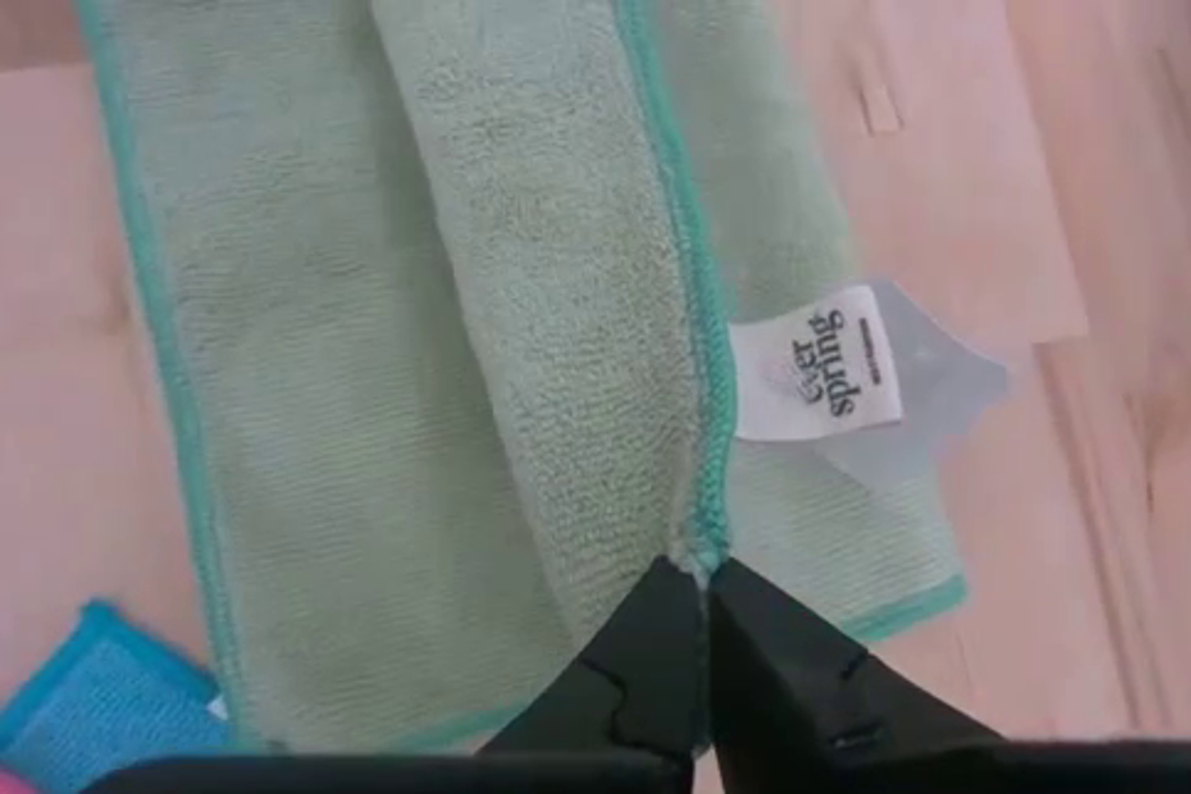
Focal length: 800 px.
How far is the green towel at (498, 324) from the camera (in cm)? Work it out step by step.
True size: about 17.8 cm
Edge pixels: (166, 394), (849, 252)
Apparent size = sqrt((849 - 166)^2 + (394 - 252)^2) = 698 px
Distance = focal length * true size / apparent size = 800 * 17.8 / 698 = 20.4 cm
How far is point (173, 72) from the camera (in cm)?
20.4
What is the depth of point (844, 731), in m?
0.061
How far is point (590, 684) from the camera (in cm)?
6.8
